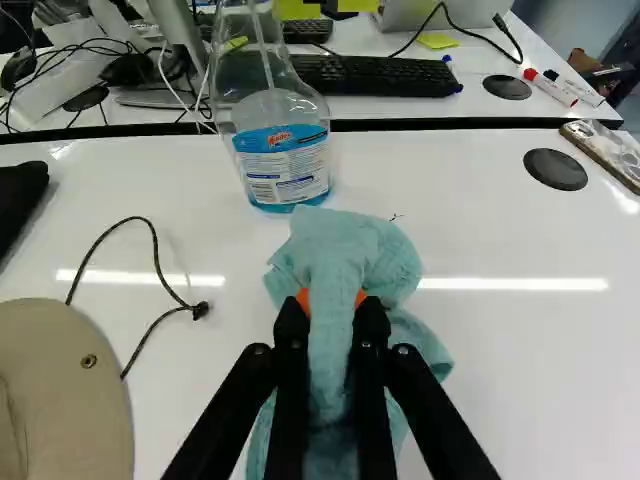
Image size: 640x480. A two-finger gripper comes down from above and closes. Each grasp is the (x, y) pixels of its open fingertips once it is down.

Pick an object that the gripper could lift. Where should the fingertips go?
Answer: [[152, 271], [178, 254]]

